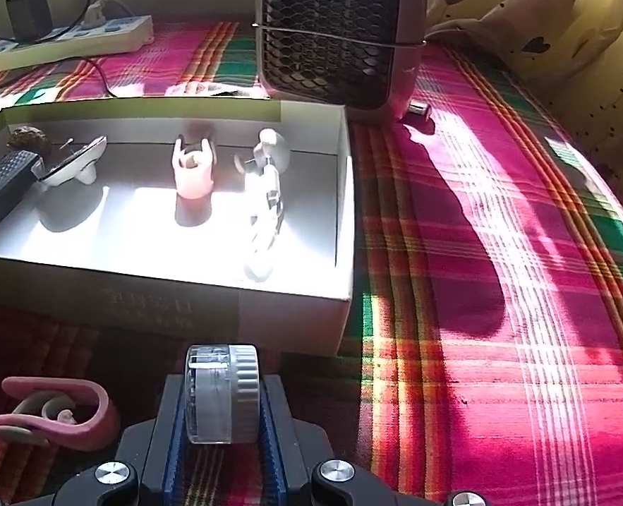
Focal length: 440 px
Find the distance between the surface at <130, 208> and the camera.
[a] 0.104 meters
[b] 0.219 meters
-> [b]
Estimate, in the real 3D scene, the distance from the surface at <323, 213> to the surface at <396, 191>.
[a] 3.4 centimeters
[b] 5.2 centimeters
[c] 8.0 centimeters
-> [b]
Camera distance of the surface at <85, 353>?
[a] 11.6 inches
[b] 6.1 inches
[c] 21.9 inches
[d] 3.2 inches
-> [b]
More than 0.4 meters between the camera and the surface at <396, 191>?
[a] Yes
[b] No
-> [b]
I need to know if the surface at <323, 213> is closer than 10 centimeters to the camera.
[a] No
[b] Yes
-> [a]
